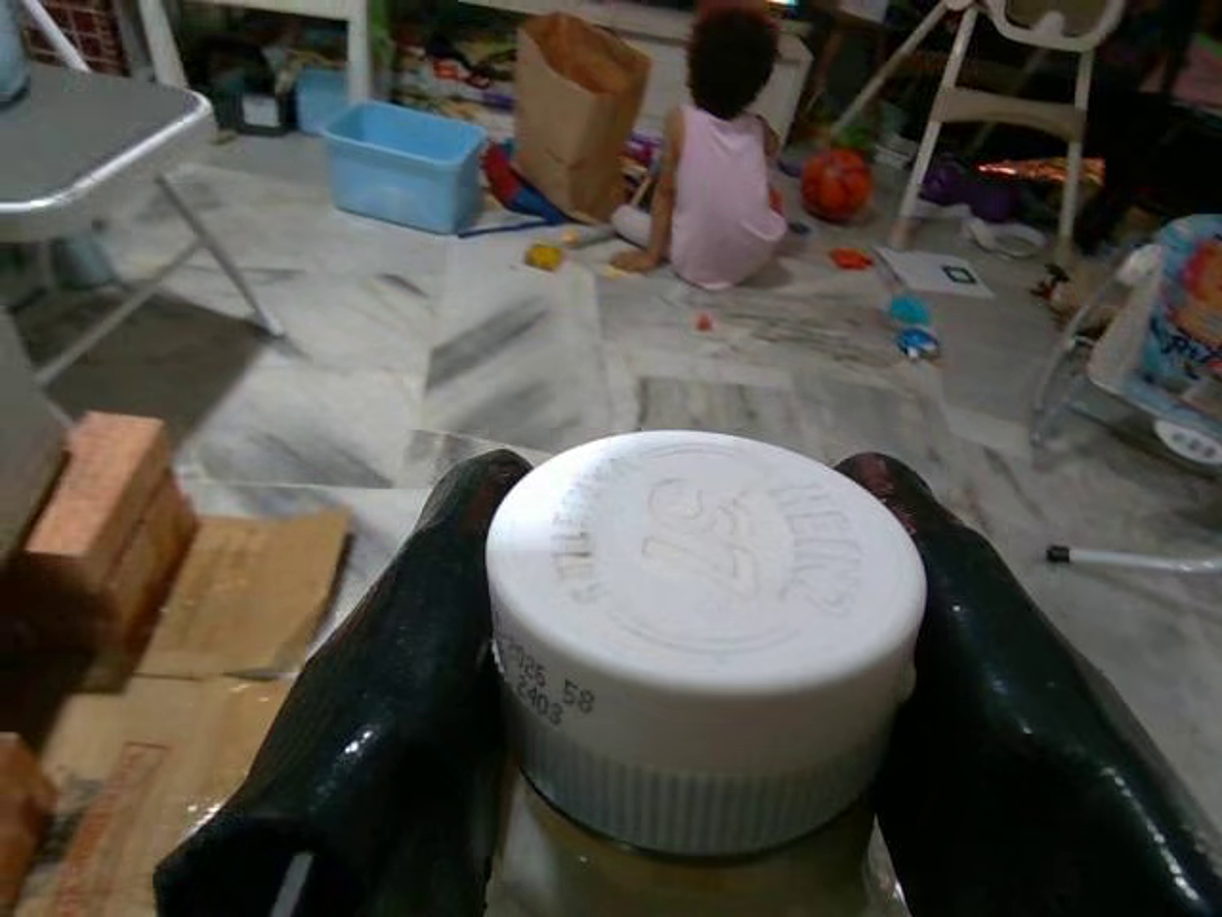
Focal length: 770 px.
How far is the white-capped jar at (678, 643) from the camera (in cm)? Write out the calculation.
Actual size ≈ 3.2 cm
Endpoints: (497, 643), (913, 643)
Size in pixels = 913 - 497 = 416 px
Depth = focal length · actual size / size in pixels = 770 · 3.2 / 416 = 5.9 cm
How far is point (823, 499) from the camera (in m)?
0.069
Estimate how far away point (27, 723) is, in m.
0.802
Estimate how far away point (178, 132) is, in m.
0.942
